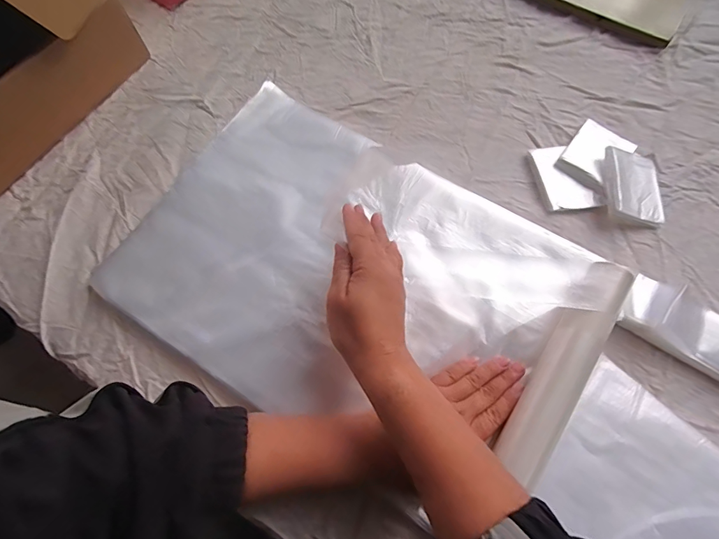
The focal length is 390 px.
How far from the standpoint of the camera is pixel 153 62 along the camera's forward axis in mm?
506

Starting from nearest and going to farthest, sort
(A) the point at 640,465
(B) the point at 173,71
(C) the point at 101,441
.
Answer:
(C) the point at 101,441 → (A) the point at 640,465 → (B) the point at 173,71

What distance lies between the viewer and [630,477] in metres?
0.34

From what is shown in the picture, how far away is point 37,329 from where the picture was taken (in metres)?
0.40

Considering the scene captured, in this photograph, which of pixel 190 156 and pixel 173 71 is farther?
pixel 173 71

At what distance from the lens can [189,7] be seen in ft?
1.78

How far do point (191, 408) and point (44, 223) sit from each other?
0.32 meters

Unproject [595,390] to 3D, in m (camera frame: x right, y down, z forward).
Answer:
(0.212, 0.109, 0.363)

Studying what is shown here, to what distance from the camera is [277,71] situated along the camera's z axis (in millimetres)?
509

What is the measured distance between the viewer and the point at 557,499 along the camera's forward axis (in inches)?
13.07

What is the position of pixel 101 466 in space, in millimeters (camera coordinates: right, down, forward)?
(-150, 115, 225)

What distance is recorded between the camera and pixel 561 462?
0.34 meters

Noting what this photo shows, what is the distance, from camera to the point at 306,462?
11.50 inches

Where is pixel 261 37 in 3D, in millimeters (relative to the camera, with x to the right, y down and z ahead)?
(-132, -311, 523)

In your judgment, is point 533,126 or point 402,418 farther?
point 533,126

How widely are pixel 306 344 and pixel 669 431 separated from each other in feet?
1.07

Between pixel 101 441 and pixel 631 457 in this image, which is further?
pixel 631 457

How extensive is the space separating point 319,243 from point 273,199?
0.07 m

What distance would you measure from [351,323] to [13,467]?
0.20 m

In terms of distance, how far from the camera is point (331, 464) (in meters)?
0.30

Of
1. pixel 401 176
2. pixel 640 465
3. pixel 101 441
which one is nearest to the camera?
pixel 101 441

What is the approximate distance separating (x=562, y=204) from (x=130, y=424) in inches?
17.72

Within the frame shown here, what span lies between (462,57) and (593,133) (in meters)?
0.19
